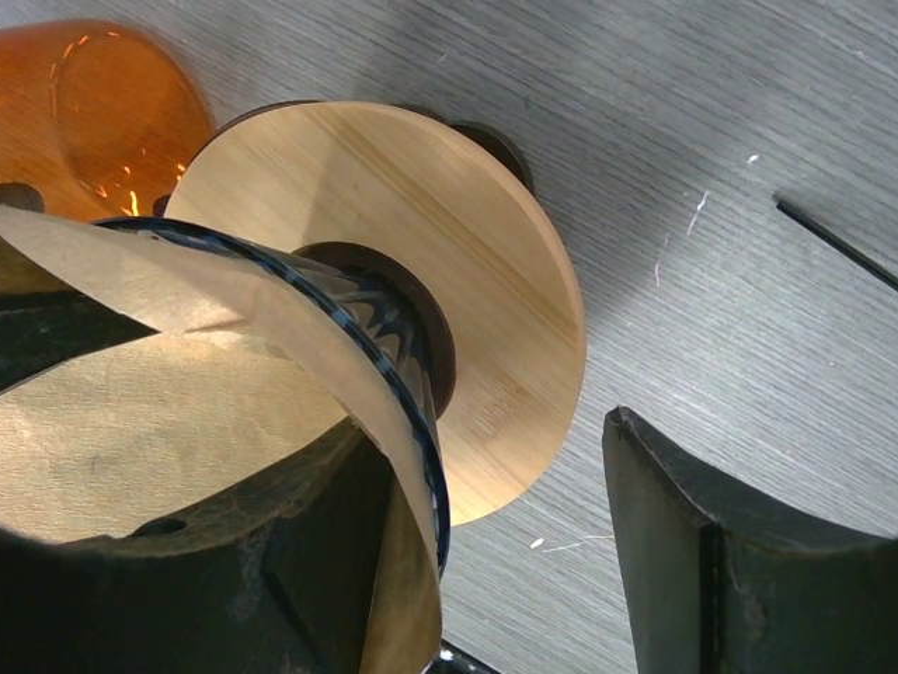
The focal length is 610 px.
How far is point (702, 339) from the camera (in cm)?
23.4
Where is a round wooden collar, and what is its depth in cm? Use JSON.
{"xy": [322, 172], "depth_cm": 14.2}
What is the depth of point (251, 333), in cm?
8.4
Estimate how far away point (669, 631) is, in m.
0.089
